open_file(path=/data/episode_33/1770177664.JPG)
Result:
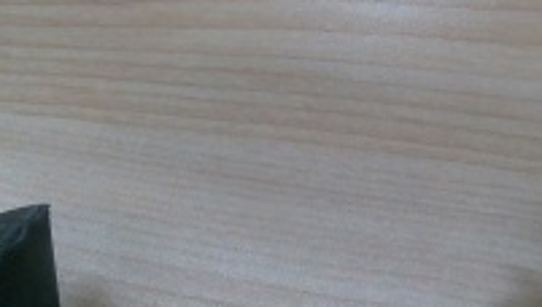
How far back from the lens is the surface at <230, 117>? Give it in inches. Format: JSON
{"result_in": 4.8}

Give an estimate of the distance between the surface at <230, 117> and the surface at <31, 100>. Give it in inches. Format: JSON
{"result_in": 1.7}

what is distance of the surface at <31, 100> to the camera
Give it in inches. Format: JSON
{"result_in": 4.9}

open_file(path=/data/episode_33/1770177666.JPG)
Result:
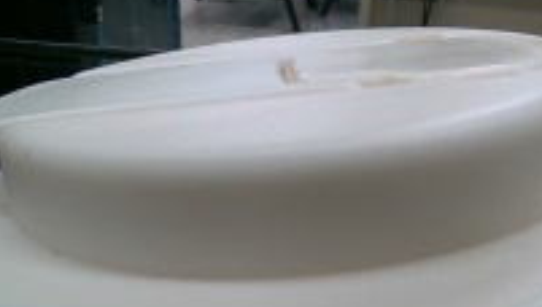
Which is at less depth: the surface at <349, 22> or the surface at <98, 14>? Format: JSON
{"result": "surface at <98, 14>"}

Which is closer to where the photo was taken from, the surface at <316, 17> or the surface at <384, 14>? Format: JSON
{"result": "surface at <384, 14>"}

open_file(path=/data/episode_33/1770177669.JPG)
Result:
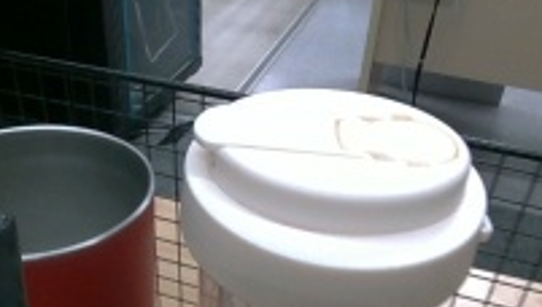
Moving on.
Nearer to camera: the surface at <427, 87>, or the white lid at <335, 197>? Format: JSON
{"result": "white lid at <335, 197>"}

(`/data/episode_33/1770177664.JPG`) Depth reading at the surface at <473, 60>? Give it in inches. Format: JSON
{"result_in": 5.1}

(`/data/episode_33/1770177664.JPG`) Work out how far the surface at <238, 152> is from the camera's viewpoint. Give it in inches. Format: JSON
{"result_in": 4.6}

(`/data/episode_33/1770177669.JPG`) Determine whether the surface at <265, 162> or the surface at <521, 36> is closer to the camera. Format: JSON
{"result": "surface at <265, 162>"}

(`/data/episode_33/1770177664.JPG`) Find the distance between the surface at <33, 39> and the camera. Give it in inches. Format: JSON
{"result_in": 5.2}

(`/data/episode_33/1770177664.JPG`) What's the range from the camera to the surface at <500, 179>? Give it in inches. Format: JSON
{"result_in": 4.5}

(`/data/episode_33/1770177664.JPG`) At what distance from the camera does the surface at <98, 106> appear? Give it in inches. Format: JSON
{"result_in": 4.8}

